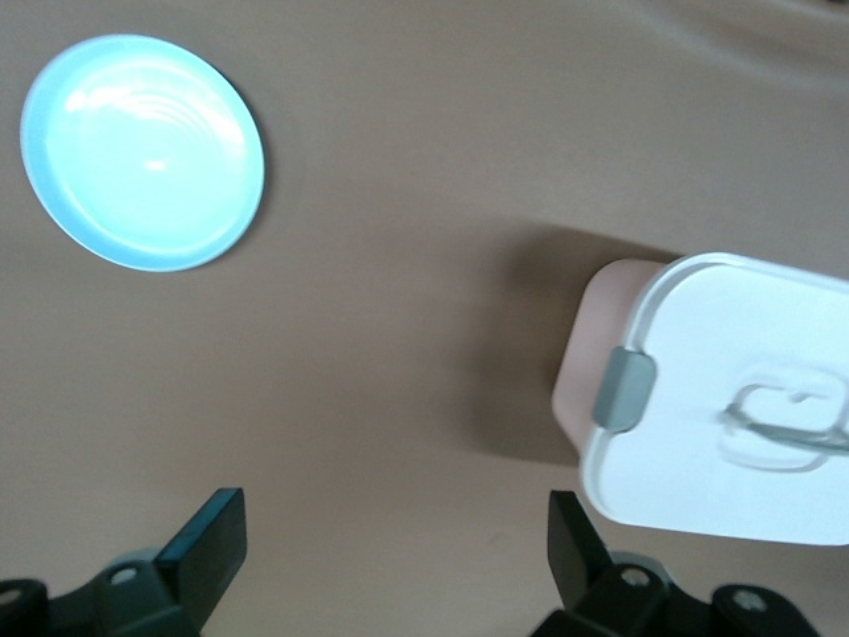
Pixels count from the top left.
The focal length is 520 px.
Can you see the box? Yes.
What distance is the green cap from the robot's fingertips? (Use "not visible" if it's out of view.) not visible
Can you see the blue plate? Yes.
